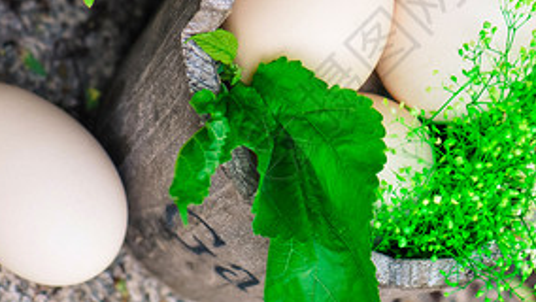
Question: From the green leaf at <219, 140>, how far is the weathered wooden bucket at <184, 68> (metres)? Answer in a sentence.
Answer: The distance of the green leaf at <219, 140> from the weathered wooden bucket at <184, 68> is about 0.022 metres.

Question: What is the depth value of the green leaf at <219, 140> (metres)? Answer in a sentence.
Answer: The distance between the lens and the green leaf at <219, 140> is 0.330 metres.

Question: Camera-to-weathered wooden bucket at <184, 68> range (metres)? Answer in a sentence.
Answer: From the lens, the weathered wooden bucket at <184, 68> is about 0.339 metres away.

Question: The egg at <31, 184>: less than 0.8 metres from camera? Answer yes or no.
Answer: Yes.

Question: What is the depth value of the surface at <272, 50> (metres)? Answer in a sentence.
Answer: Measured from the camera, the surface at <272, 50> is 0.345 metres away.

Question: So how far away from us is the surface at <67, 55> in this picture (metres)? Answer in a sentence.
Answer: The distance from the camera to the surface at <67, 55> is 0.415 metres.

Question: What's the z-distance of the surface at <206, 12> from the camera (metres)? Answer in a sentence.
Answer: The surface at <206, 12> has a depth from the camera of 0.335 metres.

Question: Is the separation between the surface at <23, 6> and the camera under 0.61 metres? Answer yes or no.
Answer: Yes.

